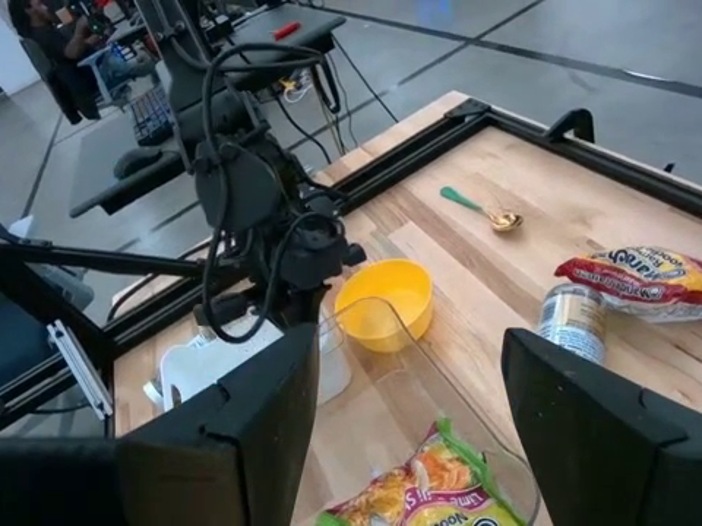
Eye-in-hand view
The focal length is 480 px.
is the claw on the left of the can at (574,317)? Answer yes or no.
Yes.

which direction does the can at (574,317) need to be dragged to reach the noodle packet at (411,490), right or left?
left

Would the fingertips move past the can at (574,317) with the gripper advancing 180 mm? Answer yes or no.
No.

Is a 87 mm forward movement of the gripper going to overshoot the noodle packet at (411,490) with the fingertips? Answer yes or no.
No.

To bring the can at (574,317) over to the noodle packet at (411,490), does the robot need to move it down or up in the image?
down

